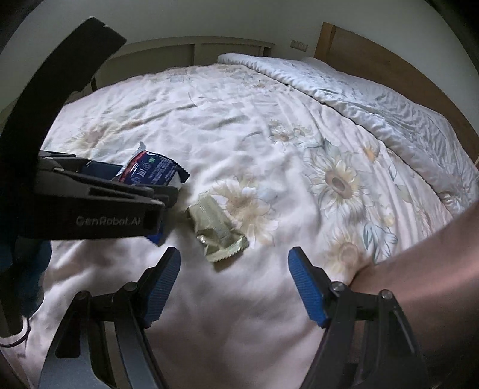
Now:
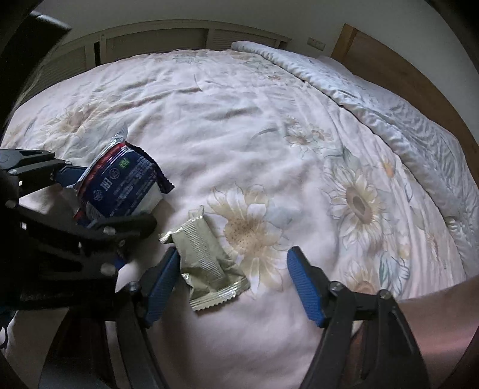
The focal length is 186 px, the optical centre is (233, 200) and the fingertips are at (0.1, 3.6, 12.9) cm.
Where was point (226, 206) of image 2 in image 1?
[226, 189]
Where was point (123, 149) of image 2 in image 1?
[148, 153]
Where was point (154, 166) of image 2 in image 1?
[173, 162]
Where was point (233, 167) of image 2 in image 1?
[229, 162]
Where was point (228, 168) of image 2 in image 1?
[225, 163]
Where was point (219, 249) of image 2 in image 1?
[224, 215]
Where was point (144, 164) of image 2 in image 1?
[166, 160]
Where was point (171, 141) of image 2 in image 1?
[179, 148]
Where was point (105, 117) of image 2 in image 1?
[119, 133]
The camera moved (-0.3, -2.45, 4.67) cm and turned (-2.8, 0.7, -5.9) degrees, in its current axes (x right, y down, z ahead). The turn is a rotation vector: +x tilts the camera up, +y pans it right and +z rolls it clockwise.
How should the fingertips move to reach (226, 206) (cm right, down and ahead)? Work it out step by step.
In image 1: (226, 189)
Lens distortion: small
Corrected for the turn = (226, 189) rotated by (2.8, -0.7, 5.9) degrees = (225, 179)
Disparity in y = 179 - 206 = -27 px
Pixels from centre = 179 - 200 = -21 px
Depth = (focal length · move down - pixels from centre · move ahead) / disparity = (186 · (-2.45) - (-21) · 4.67) / (-27) = (-455.7 - (-98.07)) / (-27) = -357.63 / (-27) = 13.2 cm
Right of the camera = (x - centre x) · depth / focal length = (226 - 233) · 13.2 / 186 = -0.5 cm
Down from the camera = (y - centre y) · depth / focal length = (206 - 200) · 13.2 / 186 = 0.4 cm
From the fingertips = (right, down, depth) - fingertips = (-0.5, 0.4, 13.2) - (0.1, 3.6, 12.9) = (-0.6, -3.2, 0.3) cm
Is that point where the fingertips would close? no
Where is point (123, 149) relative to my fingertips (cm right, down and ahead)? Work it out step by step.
In image 1: (148, 153)
Lens distortion: too large to triangulate
Depth ≈ 11.0 cm
Right of the camera ≈ -7.8 cm
Down from the camera ≈ -3.6 cm
From the fingertips = (right, down, depth) - fingertips = (-7.8, -3.6, 11.0) - (0.1, 3.6, 12.9) = (-7.9, -7.2, -1.9) cm
Is that point where the fingertips would close? no
